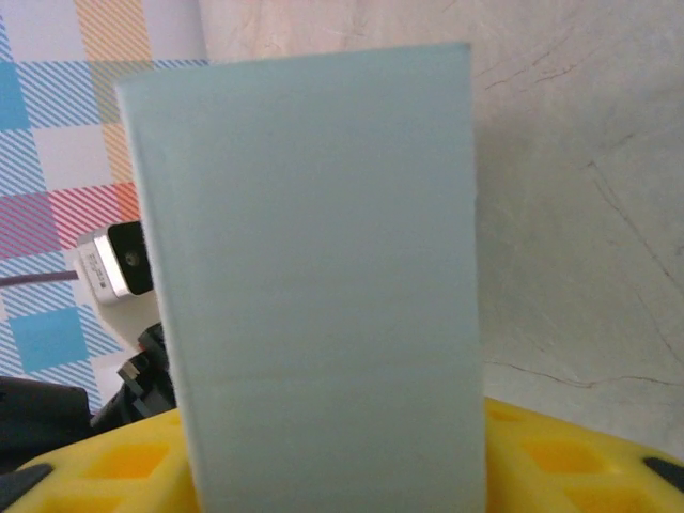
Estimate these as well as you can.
Q: How much more distant from the viewpoint is pixel (32,308) than pixel (118,412) in m?
A: 0.366
Q: Depth estimate for pixel (540,393), please. Measure in m.
A: 0.130
Q: I need the actual distance from pixel (43,259) to the box near (322,277), not the on-screen one. Measure in m.
A: 0.698
Q: Which is closer to the camera if you compare the box near (322,277) and pixel (621,319)?
A: box near (322,277)
